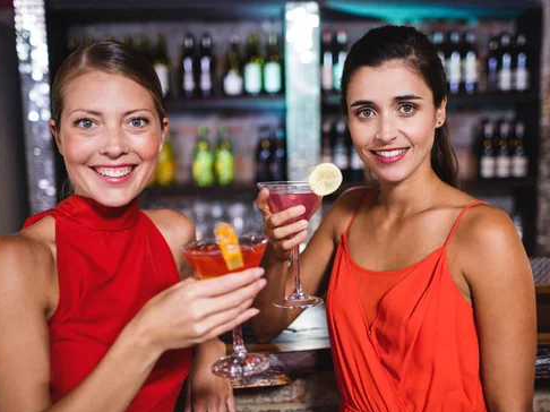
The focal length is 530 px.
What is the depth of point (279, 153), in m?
3.600
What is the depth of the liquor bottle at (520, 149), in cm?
351.6
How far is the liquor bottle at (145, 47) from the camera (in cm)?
338.5
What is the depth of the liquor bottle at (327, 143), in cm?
359.2
